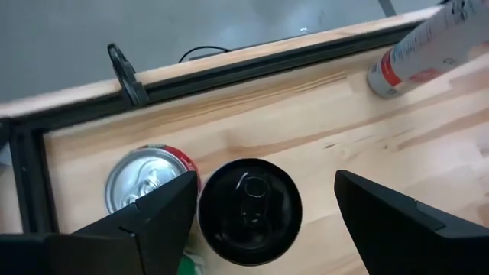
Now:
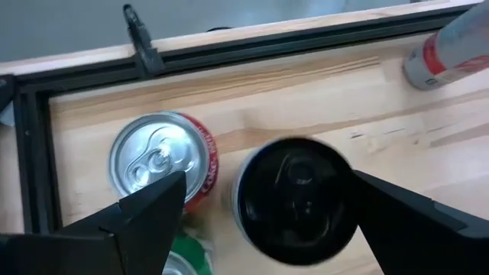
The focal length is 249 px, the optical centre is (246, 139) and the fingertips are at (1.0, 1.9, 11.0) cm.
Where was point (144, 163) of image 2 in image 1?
[136, 193]
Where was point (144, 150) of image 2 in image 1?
[135, 182]
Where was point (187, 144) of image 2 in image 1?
[171, 174]
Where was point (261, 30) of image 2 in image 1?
[234, 57]
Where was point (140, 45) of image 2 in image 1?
[125, 80]
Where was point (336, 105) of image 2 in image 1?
[309, 119]
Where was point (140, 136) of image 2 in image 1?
[132, 169]
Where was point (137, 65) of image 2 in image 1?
[123, 98]
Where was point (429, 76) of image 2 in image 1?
[389, 87]
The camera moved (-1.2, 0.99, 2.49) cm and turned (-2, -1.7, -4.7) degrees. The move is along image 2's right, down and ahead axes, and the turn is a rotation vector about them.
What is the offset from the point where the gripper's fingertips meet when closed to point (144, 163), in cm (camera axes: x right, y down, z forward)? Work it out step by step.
In image 1: (136, 193)
Lens distortion: small
Corrected for the turn = (136, 193) rotated by (2, 1.7, 4.7) degrees = (142, 175)
Disparity in y = 175 - 163 = 12 px
Pixels from centre = 175 - 139 = 36 px
Depth = (focal length * move down - pixels from centre * move ahead) / disparity = (249 * 0.99 - 36 * 2.49) / 12 = (246.51 - 89.64) / 12 = 156.87 / 12 = 13.1 cm
Right of the camera = (x - centre x) * depth / focal length = (144 - 246) * 13.1 / 249 = -5.4 cm
Down from the camera = (y - centre y) * depth / focal length = (163 - 139) * 13.1 / 249 = 1.3 cm
Offset = (right, down, depth) - fingertips = (-5.4, 1.3, 13.1) - (1.0, 1.9, 11.0) = (-6.4, -0.6, 2.1) cm
Between the fingers? no
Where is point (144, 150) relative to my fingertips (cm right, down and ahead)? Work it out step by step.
In image 1: (135, 182)
Lens distortion: small
Corrected for the turn = (135, 182) rotated by (2, 1.7, 4.7) degrees = (142, 164)
Disparity in y = 164 - 150 = 14 px
Pixels from centre = 164 - 139 = 25 px
Depth = (focal length * move down - pixels from centre * move ahead) / disparity = (249 * 0.99 - 25 * 2.49) / 14 = (246.51 - 62.25) / 14 = 184.26 / 14 = 13.2 cm
Right of the camera = (x - centre x) * depth / focal length = (144 - 246) * 13.2 / 249 = -5.4 cm
Down from the camera = (y - centre y) * depth / focal length = (150 - 139) * 13.2 / 249 = 0.6 cm
Offset = (right, down, depth) - fingertips = (-5.4, 0.6, 13.2) - (1.0, 1.9, 11.0) = (-6.4, -1.3, 2.2) cm
Between the fingers? no
